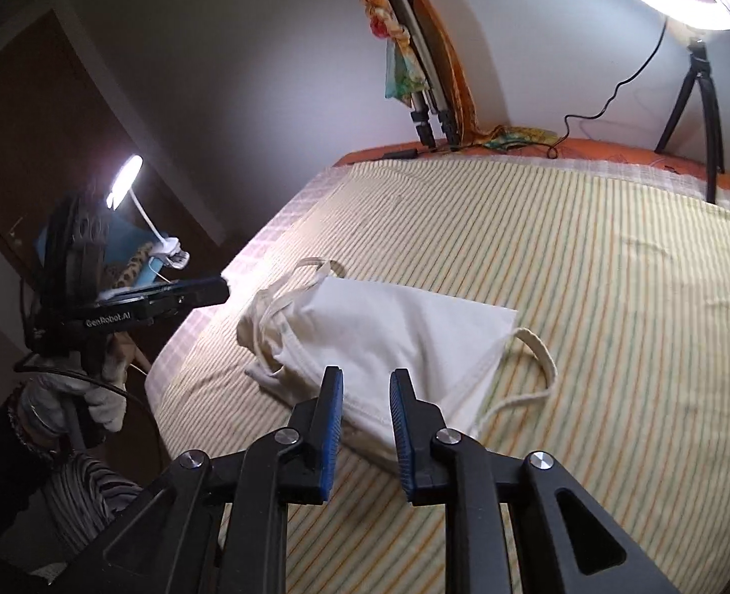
Work out how far the point at (157, 376) is from the camera's viewpoint. No need to be exact.
Its depth is about 41 cm.
How far is the point at (546, 197) to the point at (157, 376)? No need to be exact.
~61 cm
I need to know: is the point at (546, 197) over 20 cm from the camera? Write 1 for yes and 0 for no.
1
